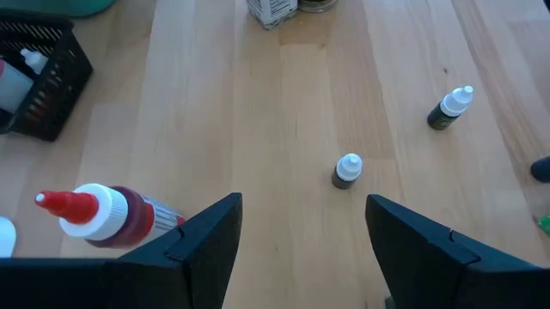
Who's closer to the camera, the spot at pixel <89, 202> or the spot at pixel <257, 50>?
the spot at pixel <89, 202>
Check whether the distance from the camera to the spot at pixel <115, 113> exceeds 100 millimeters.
yes
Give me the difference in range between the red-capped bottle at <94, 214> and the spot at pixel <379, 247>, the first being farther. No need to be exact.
42 millimeters
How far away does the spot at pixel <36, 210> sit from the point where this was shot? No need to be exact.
238 millimeters
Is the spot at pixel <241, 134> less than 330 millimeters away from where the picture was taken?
yes
